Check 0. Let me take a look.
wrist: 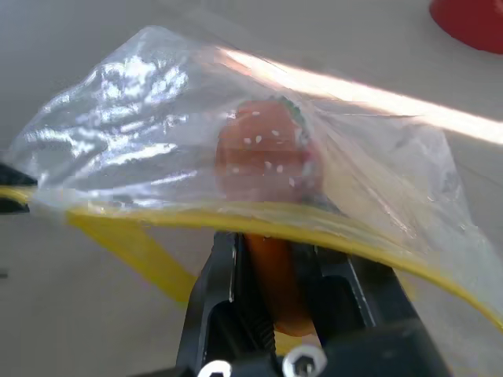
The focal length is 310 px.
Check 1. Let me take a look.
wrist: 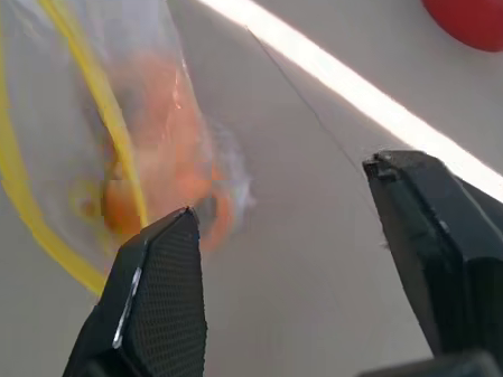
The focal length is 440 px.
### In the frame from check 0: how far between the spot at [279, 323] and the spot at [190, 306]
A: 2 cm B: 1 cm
A: 2 cm

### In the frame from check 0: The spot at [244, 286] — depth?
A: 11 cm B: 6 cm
B: 6 cm

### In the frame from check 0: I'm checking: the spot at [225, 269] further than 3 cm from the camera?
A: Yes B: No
A: Yes

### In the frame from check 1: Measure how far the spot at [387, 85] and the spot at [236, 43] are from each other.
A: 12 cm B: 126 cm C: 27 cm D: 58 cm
A: 12 cm

